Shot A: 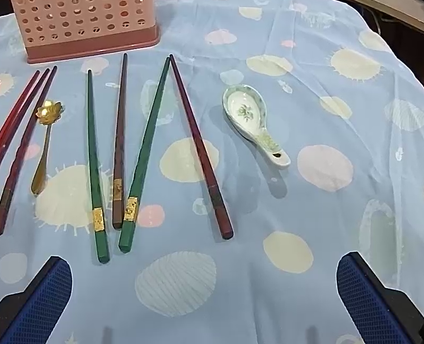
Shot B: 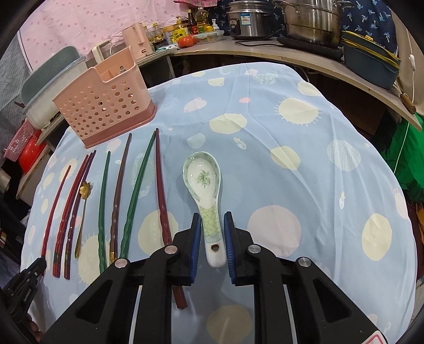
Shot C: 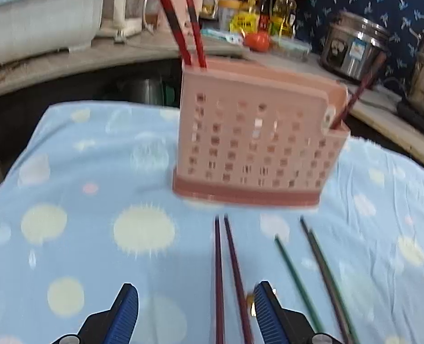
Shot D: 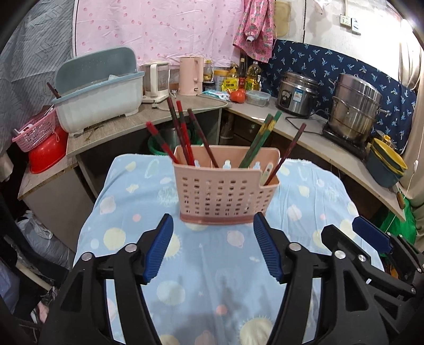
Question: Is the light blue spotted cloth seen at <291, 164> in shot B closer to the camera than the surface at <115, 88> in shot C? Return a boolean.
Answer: True

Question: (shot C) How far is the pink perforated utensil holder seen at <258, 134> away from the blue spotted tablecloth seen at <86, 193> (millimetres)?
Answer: About 198 mm

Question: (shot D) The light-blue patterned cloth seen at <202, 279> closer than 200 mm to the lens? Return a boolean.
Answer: False

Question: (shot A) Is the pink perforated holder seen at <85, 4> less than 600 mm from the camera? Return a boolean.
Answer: True

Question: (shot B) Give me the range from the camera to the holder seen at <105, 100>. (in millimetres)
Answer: About 215 mm

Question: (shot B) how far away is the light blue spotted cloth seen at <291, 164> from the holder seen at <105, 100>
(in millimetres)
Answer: About 297 mm

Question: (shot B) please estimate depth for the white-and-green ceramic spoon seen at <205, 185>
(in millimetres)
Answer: About 160 mm

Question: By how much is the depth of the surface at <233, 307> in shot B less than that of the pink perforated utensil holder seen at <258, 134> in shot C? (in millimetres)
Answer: 178 mm

